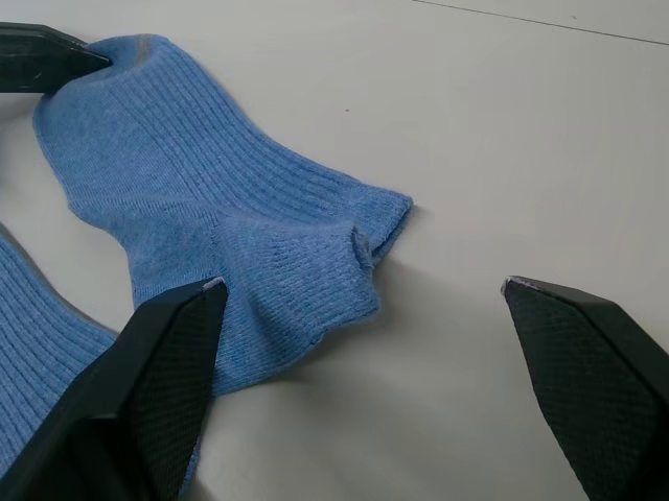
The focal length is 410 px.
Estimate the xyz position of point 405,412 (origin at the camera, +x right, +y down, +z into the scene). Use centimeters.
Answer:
(1.8, 4.1, 10.4)

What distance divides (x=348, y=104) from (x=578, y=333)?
121 millimetres

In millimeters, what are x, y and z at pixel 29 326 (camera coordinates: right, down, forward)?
(-107, 26, 143)

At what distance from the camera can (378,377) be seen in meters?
0.109

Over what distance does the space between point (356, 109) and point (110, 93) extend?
114 millimetres

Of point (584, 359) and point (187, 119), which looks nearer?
point (584, 359)

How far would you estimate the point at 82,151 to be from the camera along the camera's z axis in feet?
0.593

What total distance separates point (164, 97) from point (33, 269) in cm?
8.8

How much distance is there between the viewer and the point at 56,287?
150mm

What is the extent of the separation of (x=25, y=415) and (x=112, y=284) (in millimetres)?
47

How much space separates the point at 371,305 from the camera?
0.318ft

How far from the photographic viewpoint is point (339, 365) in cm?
11.2

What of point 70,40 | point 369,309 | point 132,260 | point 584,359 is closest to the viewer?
point 584,359

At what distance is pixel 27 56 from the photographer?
0.615 feet

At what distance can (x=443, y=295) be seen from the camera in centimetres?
11.6

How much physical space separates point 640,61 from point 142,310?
0.592 ft

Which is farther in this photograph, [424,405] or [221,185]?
[221,185]

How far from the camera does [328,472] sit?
0.102 meters

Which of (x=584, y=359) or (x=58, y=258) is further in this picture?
(x=58, y=258)

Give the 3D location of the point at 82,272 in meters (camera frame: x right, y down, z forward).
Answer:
(-0.093, 0.008, 0.151)

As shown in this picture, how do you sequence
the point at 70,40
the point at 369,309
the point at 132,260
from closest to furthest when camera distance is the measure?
the point at 369,309, the point at 132,260, the point at 70,40

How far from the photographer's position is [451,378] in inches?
4.13

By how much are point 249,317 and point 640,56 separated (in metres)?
0.165
